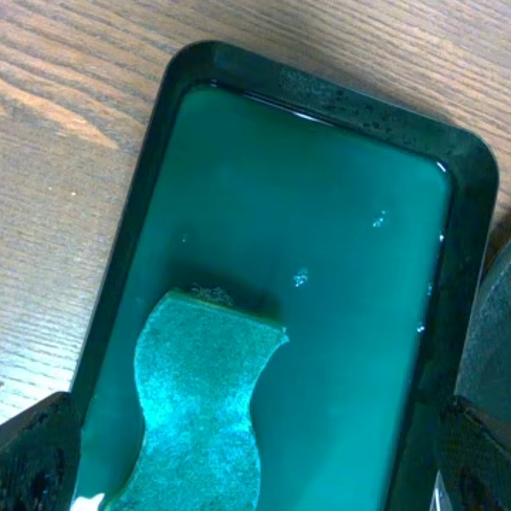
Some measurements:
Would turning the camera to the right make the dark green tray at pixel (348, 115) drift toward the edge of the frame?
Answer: No.
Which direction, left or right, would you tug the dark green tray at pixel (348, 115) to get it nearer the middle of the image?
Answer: Left.
